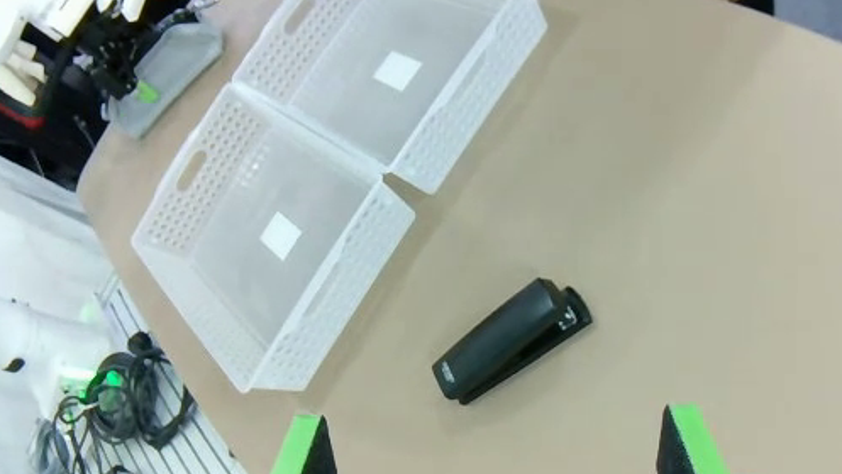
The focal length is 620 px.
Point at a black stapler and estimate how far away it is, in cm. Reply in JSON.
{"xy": [541, 315], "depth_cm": 41.6}
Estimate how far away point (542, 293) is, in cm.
41.8
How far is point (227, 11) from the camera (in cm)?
83.9
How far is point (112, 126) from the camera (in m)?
0.900
